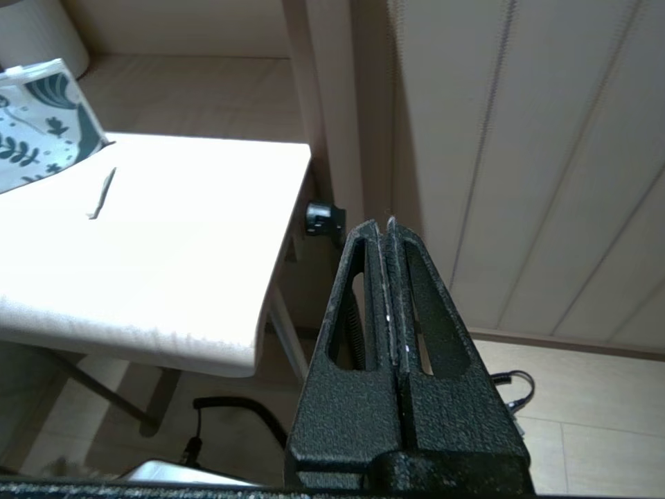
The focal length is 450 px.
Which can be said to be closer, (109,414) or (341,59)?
(341,59)

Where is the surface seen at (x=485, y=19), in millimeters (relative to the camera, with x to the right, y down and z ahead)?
(164, -245, 469)

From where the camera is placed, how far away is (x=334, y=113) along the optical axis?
42.5 cm

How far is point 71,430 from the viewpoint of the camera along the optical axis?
3.857 feet

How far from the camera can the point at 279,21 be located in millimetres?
491

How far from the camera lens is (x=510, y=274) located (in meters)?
0.864

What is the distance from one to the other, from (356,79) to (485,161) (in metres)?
0.227

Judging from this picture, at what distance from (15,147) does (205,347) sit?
26.9cm

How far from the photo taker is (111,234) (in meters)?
0.389

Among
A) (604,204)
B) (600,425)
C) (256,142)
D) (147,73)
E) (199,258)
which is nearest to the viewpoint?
(199,258)

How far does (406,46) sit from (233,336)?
385 millimetres

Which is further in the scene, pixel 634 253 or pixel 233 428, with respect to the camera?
pixel 233 428

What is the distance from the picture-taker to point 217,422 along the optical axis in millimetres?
1177

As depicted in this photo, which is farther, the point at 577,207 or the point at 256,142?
the point at 577,207

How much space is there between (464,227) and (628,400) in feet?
2.502

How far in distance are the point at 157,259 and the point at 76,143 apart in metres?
0.170

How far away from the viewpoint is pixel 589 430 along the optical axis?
42.59 inches

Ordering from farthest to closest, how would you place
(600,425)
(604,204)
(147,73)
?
(600,425) → (604,204) → (147,73)

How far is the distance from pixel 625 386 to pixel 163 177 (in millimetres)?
1234

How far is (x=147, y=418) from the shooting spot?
1134 mm

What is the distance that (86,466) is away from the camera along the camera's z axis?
111.8cm

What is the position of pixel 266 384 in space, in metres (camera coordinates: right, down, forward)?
(-0.176, 0.366, 1.215)

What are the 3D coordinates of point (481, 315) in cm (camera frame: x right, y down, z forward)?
(35.1, 15.4, 102.7)
